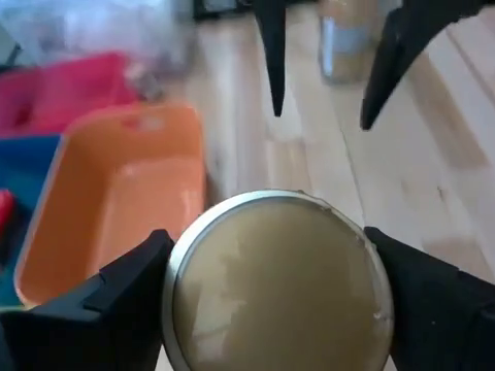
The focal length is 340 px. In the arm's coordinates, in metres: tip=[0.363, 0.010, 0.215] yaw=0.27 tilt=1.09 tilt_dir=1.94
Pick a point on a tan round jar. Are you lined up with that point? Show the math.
Tan round jar: pixel (277, 278)
Going straight down, the gripper lands at: (265, 246)
Error right in the image ~ 0.004 m
Error up in the image ~ -0.019 m
Image right, in the arm's axes = (cos(yaw), sin(yaw)) = (cos(0.27), sin(0.27)) = (0.964, 0.267)
Image up, in the arm's axes = (-sin(yaw), cos(yaw)) = (-0.267, 0.964)
Move = error right * image right + error up * image up = 0.004 * (0.964, 0.267) + (-0.019) * (-0.267, 0.964) = (0.009, -0.017) m
Target = tip + move = (0.363, 0.010) + (0.009, -0.017) = (0.372, -0.007) m
Length of the move = sqrt(0.009**2 + (-0.017)**2) = 0.019 m
Lined up (within 0.02 m)? 0.019 < 0.02, so yes
